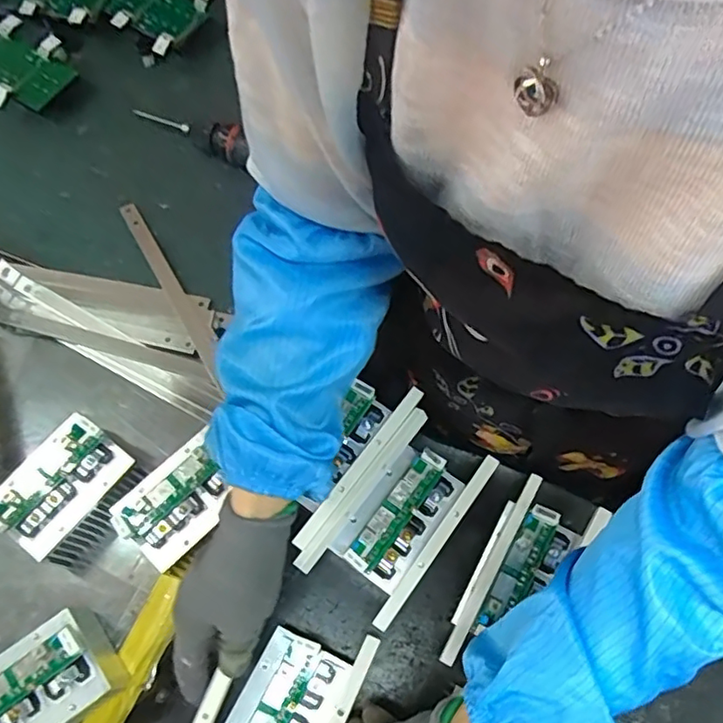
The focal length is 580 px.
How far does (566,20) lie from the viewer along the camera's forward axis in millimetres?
183

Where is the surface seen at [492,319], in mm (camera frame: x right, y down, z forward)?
(66, -17, 297)

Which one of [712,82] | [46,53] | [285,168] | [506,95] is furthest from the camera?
[46,53]

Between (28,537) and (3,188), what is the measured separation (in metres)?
0.430

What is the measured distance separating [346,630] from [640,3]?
46.9 centimetres

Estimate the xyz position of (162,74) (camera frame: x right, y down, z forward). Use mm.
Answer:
(-251, -349, 811)

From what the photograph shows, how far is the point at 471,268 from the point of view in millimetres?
273

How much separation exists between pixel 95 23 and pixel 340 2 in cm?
71.6

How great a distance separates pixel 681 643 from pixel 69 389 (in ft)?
1.889

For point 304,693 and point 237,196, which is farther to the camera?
point 237,196

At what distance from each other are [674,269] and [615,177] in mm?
37

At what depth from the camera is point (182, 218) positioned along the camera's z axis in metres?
0.708

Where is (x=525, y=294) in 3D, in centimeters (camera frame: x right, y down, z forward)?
(7.1, -2.6, 26.0)

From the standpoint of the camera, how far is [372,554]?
468 millimetres

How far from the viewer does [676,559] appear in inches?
10.78

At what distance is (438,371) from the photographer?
1.558 feet

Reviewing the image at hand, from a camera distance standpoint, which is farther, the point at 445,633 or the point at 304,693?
the point at 445,633

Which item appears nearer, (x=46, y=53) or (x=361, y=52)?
(x=361, y=52)

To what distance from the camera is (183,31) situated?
0.817 metres

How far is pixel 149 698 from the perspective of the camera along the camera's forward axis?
0.457 metres

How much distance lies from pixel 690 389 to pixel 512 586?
0.269 metres

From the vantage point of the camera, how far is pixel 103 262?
2.213 feet

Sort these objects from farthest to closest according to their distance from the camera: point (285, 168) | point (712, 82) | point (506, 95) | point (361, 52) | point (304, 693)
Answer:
point (304, 693)
point (285, 168)
point (361, 52)
point (506, 95)
point (712, 82)
